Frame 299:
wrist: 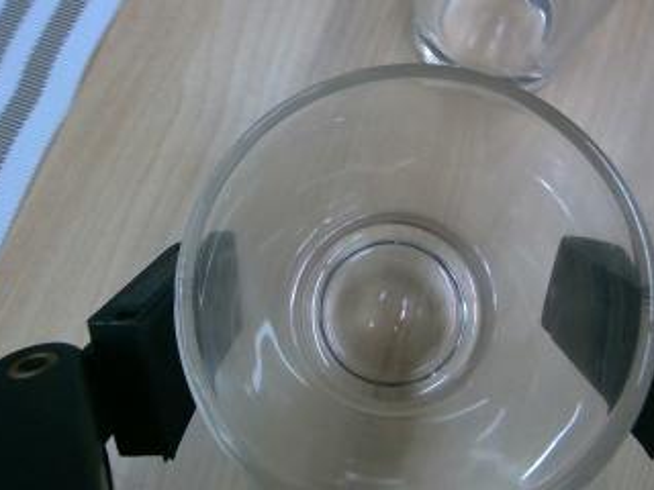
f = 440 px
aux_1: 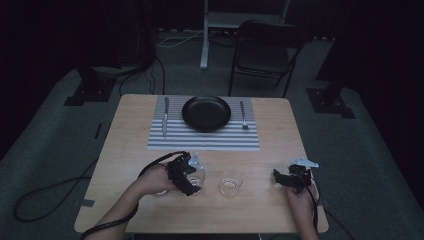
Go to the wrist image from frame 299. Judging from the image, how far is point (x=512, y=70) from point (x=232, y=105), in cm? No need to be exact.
11 cm

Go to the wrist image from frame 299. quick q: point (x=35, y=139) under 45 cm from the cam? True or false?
true

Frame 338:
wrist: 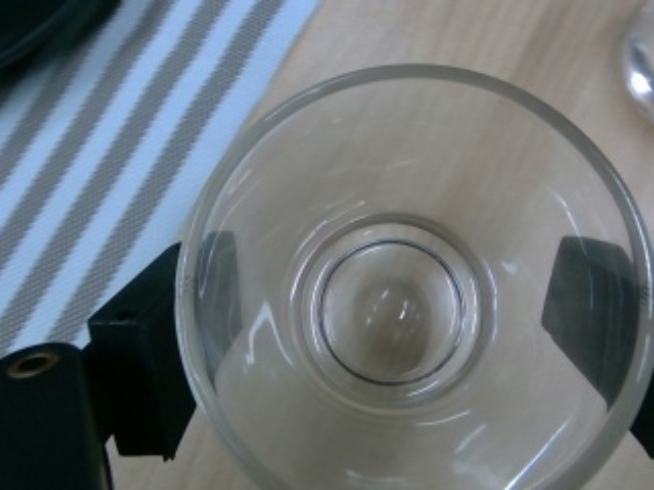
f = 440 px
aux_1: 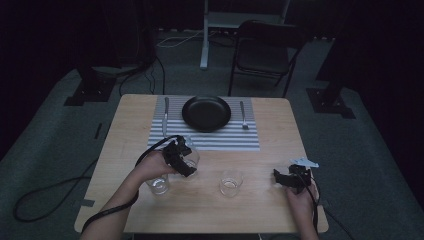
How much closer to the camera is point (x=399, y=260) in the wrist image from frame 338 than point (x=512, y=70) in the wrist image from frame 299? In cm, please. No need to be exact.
3 cm

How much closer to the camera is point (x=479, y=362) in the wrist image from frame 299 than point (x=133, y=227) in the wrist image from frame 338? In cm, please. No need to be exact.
6 cm

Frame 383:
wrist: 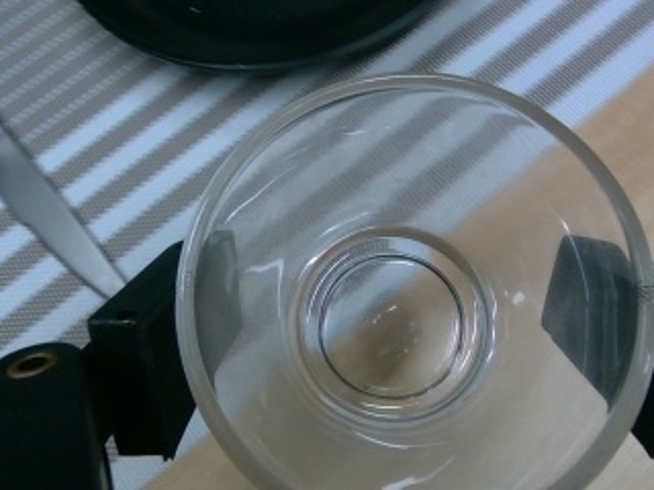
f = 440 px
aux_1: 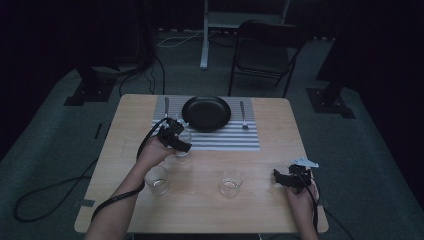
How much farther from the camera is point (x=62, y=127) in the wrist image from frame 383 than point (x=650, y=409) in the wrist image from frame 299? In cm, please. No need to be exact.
15 cm

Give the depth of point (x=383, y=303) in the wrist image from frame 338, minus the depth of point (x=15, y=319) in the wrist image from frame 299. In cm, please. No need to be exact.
-3 cm

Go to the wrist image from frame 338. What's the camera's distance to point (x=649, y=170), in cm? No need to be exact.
16 cm

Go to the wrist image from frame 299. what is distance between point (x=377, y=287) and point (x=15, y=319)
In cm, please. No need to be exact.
14 cm

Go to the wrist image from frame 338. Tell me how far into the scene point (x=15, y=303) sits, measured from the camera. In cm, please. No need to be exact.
19 cm

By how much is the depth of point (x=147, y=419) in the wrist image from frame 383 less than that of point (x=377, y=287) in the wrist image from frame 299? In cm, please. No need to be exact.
7 cm

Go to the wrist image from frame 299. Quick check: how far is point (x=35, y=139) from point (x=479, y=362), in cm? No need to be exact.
19 cm

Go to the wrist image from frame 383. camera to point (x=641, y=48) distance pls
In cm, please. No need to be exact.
19 cm

